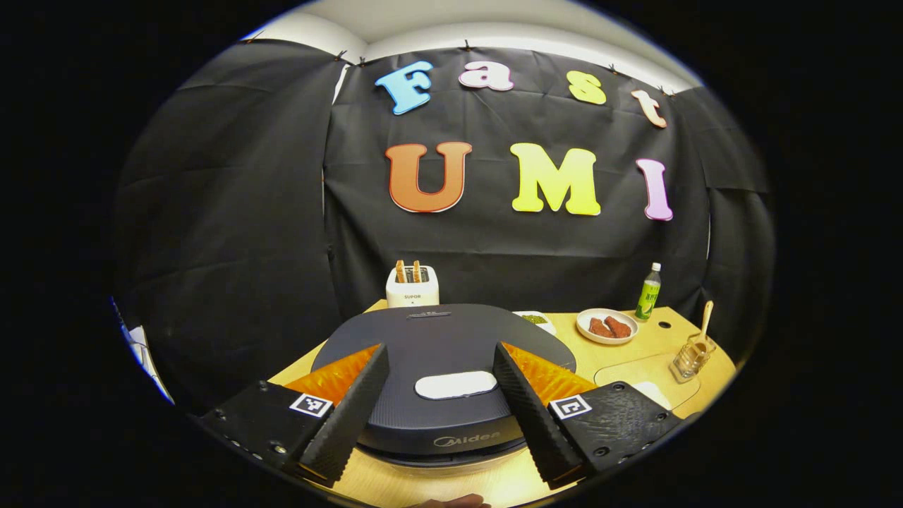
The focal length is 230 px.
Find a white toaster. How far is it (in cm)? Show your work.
Position in the image: (412, 285)
Endpoints: (386, 284), (437, 281)
Apparent span = sqrt((437 - 386)^2 + (284 - 281)^2) = 51 px
Real span ≈ 12.4 cm
Distance = focal length * real span / apparent span = 230 * 12.4 / 51 = 55.9 cm
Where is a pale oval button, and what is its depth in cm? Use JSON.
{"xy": [455, 384], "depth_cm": 13.4}
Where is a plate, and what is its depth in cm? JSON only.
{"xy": [607, 326], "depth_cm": 49.9}
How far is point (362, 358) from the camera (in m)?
0.13
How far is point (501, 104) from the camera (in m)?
0.66
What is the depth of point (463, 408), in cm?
10.7
